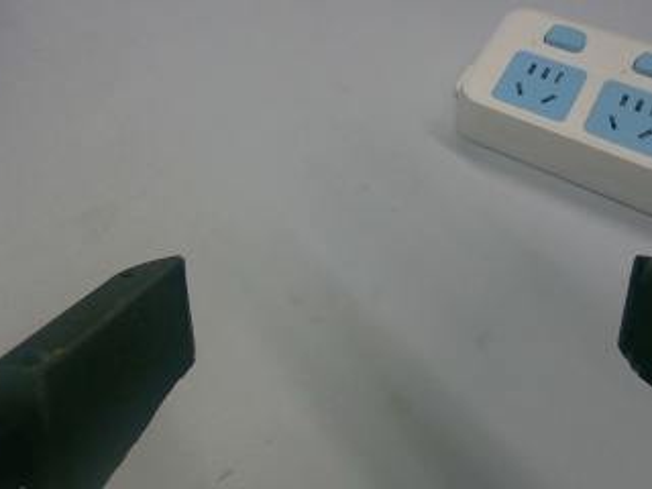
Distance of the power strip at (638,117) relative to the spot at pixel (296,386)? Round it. 18 cm
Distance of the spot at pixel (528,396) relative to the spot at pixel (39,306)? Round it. 21 cm
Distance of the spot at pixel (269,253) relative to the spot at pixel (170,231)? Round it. 5 cm
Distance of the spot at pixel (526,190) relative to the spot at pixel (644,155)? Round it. 5 cm
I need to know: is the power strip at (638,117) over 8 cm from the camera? yes
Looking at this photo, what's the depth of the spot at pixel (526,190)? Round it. 20 cm
